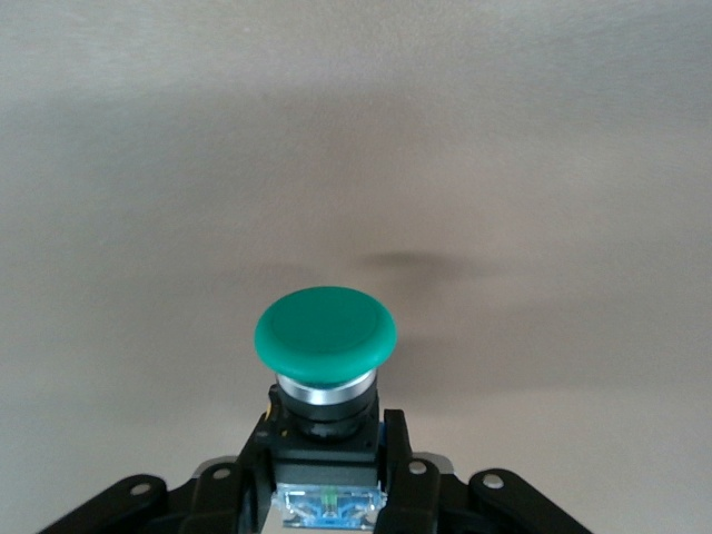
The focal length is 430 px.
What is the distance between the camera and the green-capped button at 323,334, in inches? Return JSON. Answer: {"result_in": 5}
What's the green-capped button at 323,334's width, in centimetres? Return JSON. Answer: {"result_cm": 4}
